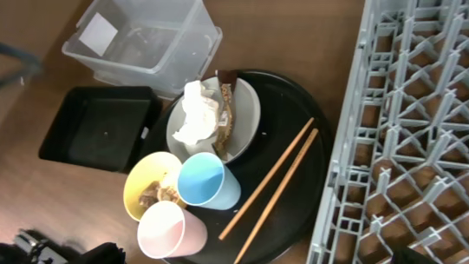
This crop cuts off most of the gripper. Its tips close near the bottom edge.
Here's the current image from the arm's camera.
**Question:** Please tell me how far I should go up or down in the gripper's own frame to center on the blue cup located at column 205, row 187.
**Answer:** 0.154 metres down

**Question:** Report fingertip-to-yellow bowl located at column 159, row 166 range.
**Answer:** ~0.441 metres

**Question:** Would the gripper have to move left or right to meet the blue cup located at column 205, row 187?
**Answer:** left

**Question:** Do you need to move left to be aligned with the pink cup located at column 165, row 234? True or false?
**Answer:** true

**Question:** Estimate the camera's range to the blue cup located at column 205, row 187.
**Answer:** ~0.437 metres

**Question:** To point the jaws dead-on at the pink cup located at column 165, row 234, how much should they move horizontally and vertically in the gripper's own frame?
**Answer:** 0.131 metres left, 0.202 metres down

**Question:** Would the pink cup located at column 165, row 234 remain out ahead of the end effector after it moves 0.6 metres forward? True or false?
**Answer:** false

